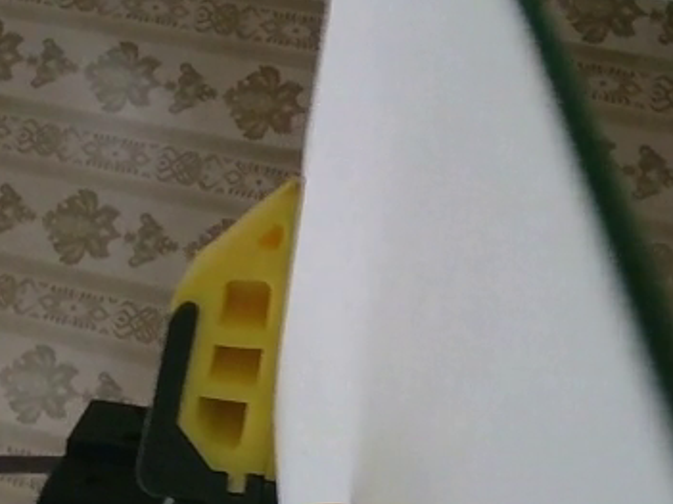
**Question:** how far away is the spot at (206, 355) from the camera in this shot
Use millimeters.
**Answer:** About 157 mm

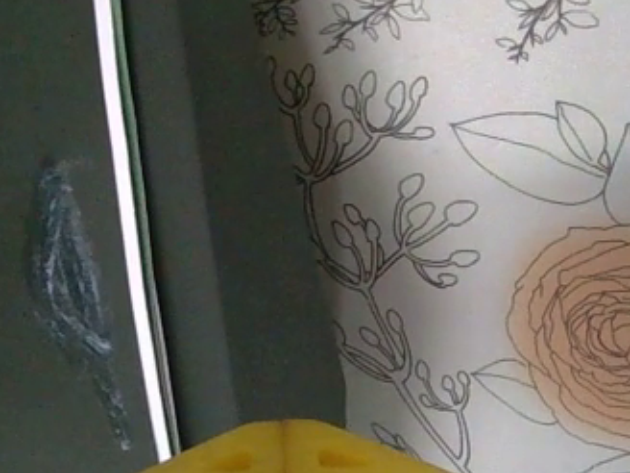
**Question:** how far away is the spot at (429, 302) from the camera in this shot
Use millimeters.
**Answer:** About 141 mm

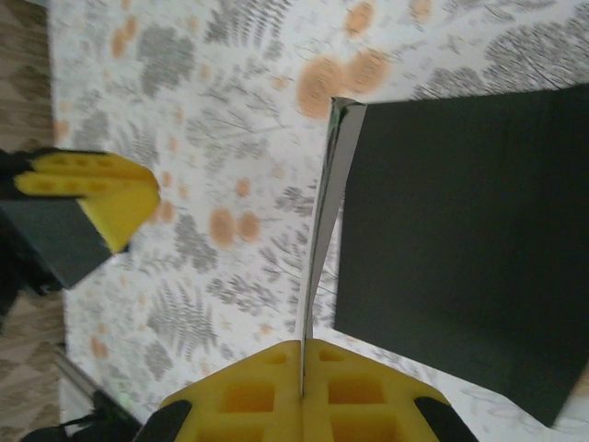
**Question:** how far away is the spot at (158, 166) from the camera in this shot
Use millimeters.
**Answer:** About 445 mm

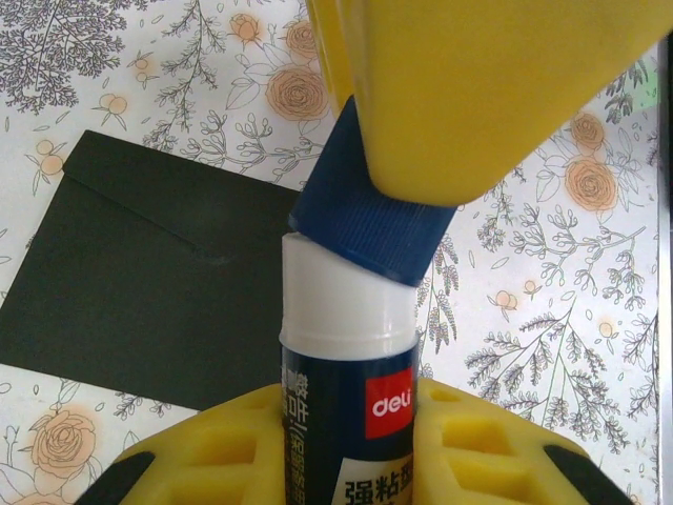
**Question:** how far away is the spot at (624, 251) from the camera in this shot
Use millimeters.
**Answer:** About 264 mm

